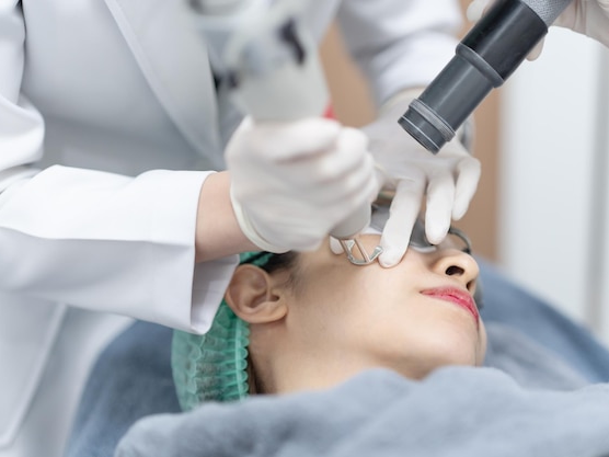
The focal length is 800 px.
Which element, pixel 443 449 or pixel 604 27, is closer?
pixel 443 449

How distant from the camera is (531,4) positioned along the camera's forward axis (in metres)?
0.86

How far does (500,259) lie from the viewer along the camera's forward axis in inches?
76.5

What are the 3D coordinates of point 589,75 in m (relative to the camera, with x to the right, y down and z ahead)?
(0.58, -0.31, 1.62)

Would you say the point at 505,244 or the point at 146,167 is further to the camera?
the point at 505,244

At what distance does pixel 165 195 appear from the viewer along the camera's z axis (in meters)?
0.88

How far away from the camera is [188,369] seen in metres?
1.01

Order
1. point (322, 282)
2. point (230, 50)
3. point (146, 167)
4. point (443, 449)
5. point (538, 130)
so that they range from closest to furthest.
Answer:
point (230, 50)
point (443, 449)
point (322, 282)
point (146, 167)
point (538, 130)

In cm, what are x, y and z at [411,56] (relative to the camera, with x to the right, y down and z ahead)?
(17, -28, 130)

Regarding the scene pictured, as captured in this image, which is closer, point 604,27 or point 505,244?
point 604,27

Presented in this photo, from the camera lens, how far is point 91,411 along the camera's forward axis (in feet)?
3.61

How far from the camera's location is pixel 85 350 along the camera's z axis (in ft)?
4.03

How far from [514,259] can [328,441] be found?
1226 millimetres

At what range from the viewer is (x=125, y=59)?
39.7 inches

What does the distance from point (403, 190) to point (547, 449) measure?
15.0 inches

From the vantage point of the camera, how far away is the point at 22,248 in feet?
2.96

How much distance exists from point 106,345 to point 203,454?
49cm

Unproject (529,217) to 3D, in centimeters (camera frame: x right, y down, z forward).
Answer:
(50, -2, 179)

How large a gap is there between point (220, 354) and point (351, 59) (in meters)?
0.69

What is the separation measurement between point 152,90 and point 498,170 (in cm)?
107

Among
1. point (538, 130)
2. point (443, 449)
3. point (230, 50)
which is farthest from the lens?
point (538, 130)

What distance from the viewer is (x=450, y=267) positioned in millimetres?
966

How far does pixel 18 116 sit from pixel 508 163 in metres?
1.17
